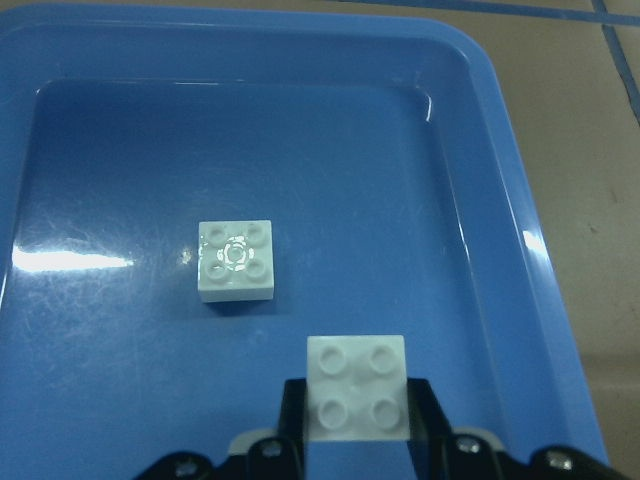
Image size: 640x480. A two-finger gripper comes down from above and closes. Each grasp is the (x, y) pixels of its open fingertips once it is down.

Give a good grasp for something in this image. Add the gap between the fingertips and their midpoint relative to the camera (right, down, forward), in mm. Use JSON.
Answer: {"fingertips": [[176, 267], [295, 265]], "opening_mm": 54, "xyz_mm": [-41, 14, 214]}

